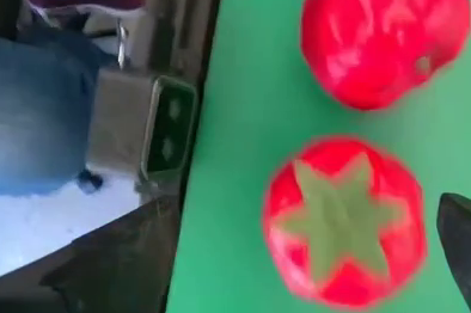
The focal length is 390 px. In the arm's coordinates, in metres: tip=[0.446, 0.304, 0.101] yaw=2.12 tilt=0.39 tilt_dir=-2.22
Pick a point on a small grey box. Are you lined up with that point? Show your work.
Small grey box: at (148, 128)
Where the gripper would land: (315, 195)
Offset right in the picture ≈ -0.068 m
Offset up in the picture ≈ 0.026 m
Picture right, in the arm's axes = (cos(yaw), sin(yaw)) = (cos(2.12), sin(2.12)) = (-0.522, 0.853)
Picture up, in the arm's axes = (-sin(yaw), cos(yaw)) = (-0.853, -0.522)
Move = offset right × picture right + offset up × picture up = -0.068 × (-0.522, 0.853) + 0.026 × (-0.853, -0.522) = (0.013, -0.072) m
Target = tip + move = (0.446, 0.304) + (0.013, -0.072) = (0.459, 0.232) m
Length of the move = √(0.013² + (-0.072)²) = 0.073 m
Lined up (within 0.02 m)? 0.073 ≥ 0.02, so no
